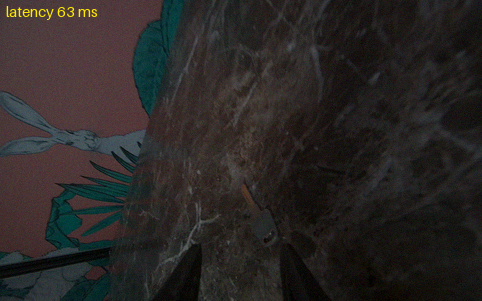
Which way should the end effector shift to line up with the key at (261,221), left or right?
Right.
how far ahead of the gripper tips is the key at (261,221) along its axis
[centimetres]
About 4 centimetres.
